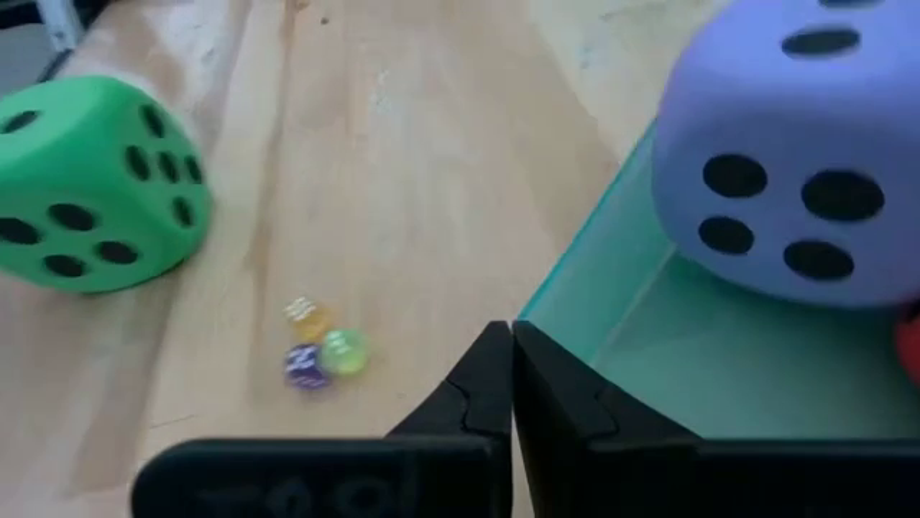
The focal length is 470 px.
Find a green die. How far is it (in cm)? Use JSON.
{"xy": [94, 179], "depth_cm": 19.9}
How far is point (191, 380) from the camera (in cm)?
19.8
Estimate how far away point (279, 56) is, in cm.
36.5
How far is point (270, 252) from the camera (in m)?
0.24
